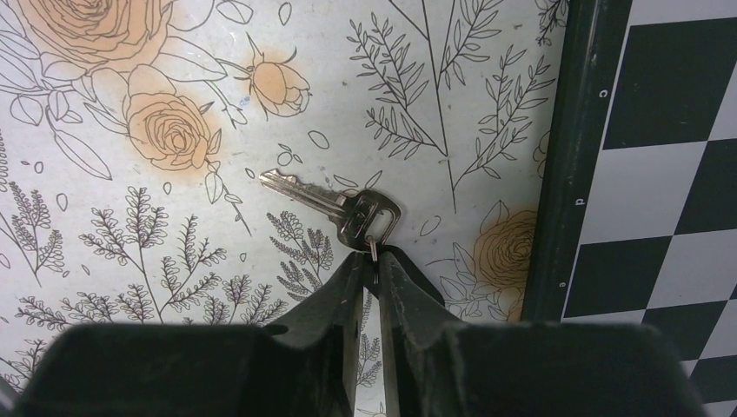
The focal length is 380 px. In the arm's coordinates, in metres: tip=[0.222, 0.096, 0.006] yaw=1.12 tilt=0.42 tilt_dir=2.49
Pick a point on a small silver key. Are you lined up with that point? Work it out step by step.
Small silver key: at (351, 212)
Where the gripper would land: (369, 257)
Offset right in the picture ≈ -0.007 m
Offset up in the picture ≈ 0.020 m
Picture right, in the arm's axes = (cos(yaw), sin(yaw)) = (cos(1.12), sin(1.12)) = (0.436, 0.900)
Picture up, in the arm's axes = (-sin(yaw), cos(yaw)) = (-0.900, 0.436)
Move = offset right · picture right + offset up · picture up = -0.007 · (0.436, 0.900) + 0.020 · (-0.900, 0.436) = (-0.021, 0.002) m
Goal = tip + move = (0.222, 0.096) + (-0.021, 0.002) = (0.201, 0.098) m
Length of the move = √((-0.021)² + 0.002²) = 0.021 m
Lined up (within 0.02 m)? 0.021 ≥ 0.02, so no
